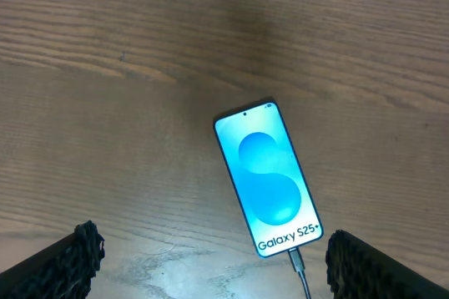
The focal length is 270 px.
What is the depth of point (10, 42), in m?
0.313
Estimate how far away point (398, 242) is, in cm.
29.4
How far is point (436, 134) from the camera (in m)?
0.304
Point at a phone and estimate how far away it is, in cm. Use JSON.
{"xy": [281, 216], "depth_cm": 28.6}
